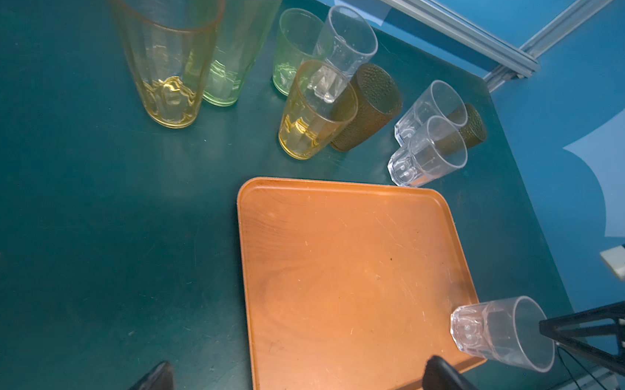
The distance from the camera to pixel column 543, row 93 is 27.5 inches.
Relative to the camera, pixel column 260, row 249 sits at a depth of 11.1 inches.
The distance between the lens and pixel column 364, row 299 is 12.5 inches.
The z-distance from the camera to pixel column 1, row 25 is 10.0 inches.
